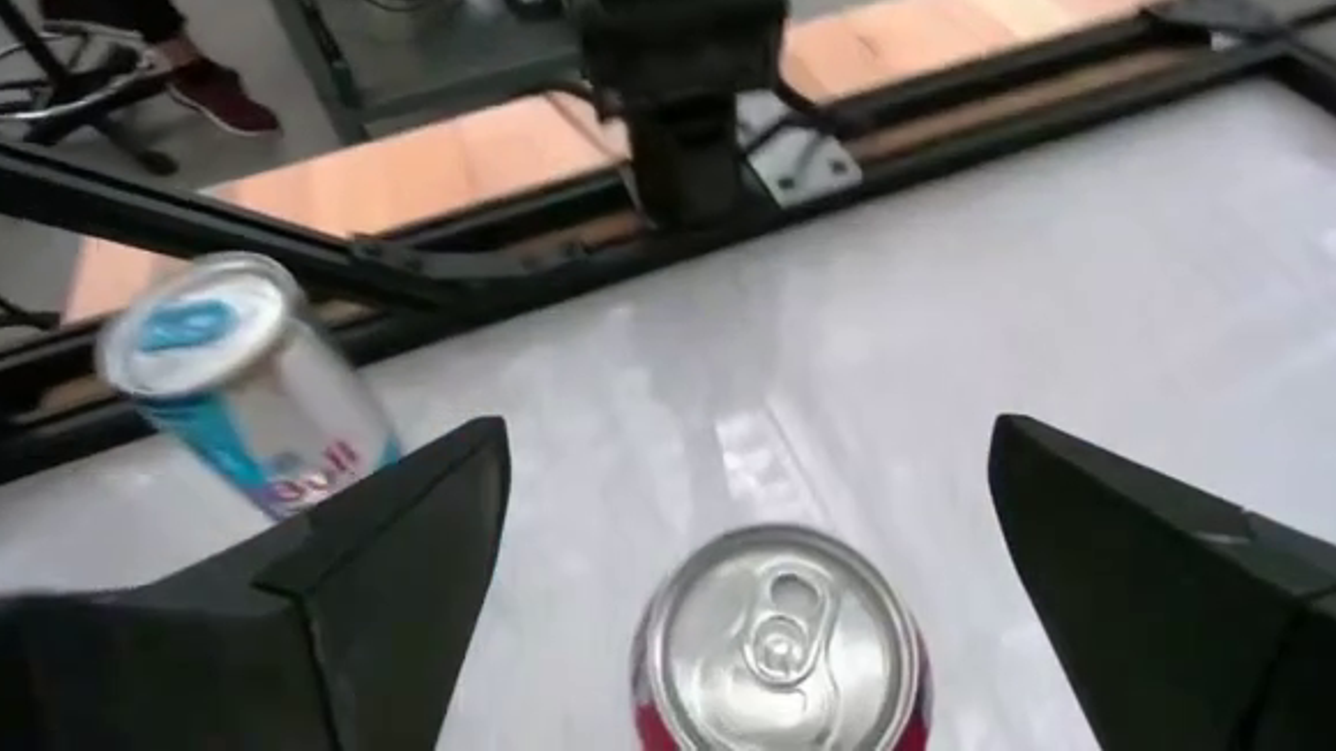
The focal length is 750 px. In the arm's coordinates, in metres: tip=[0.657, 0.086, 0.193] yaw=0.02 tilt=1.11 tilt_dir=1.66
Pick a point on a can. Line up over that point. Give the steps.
Can: pixel (782, 666)
Going straight down, the gripper lands at: (774, 628)
Offset right in the image: about 0.001 m
Offset up in the image: about -0.008 m
Image right, in the arm's axes = (cos(yaw), sin(yaw)) = (cos(0.02), sin(0.02)) = (1.000, 0.020)
Image up, in the arm's axes = (-sin(yaw), cos(yaw)) = (-0.020, 1.000)
Move = offset right * image right + offset up * image up = 0.001 * (1.000, 0.020) + (-0.008) * (-0.020, 1.000) = (0.001, -0.008) m
Goal = tip + move = (0.657, 0.086) + (0.001, -0.008) = (0.658, 0.078) m
Length of the move = sqrt(0.001^2 + (-0.008)^2) = 0.008 m
Lined up before moving (within 0.02 m)? 0.008 < 0.02, so yes
